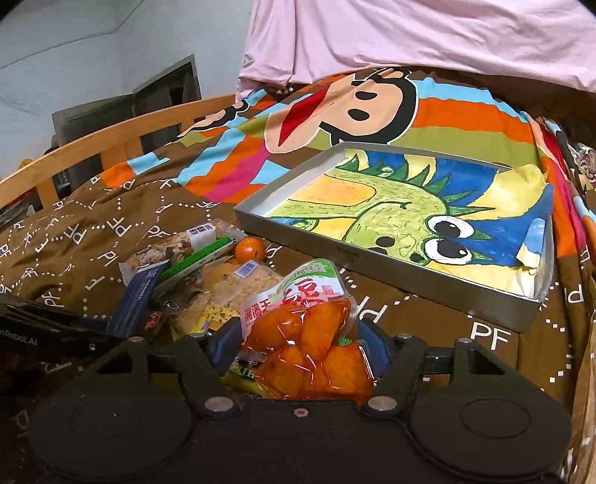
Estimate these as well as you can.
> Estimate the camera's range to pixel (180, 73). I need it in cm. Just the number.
137.1
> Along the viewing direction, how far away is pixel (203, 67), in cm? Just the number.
124.1
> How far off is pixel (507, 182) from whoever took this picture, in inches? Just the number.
11.6
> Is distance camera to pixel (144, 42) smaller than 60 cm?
No.
